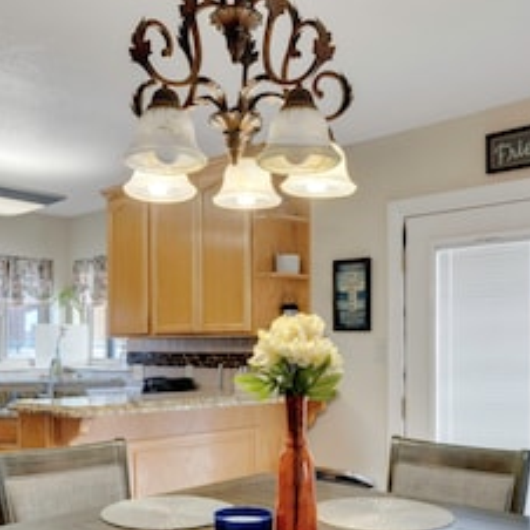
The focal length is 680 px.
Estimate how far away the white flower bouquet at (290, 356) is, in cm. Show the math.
Endpoints: (236, 377), (342, 377)
True size ≈ 25.0 cm
Size in the image = 342 - 236 = 106 px
Distance from the camera = focal length * true size / size in the image = 680 * 25.0 / 106 = 160.4 cm
